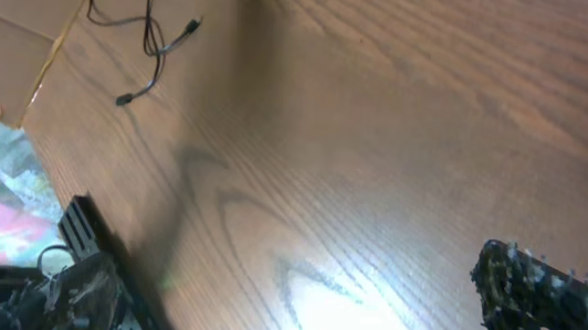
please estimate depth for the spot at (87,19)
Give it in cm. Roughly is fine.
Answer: 68 cm
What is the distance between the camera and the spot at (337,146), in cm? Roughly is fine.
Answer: 35 cm
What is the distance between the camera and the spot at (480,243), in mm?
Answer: 270 mm
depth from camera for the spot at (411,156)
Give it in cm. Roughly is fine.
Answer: 31 cm
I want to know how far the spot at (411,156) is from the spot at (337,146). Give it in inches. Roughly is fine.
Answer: 3 in
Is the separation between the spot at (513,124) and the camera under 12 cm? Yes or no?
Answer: no
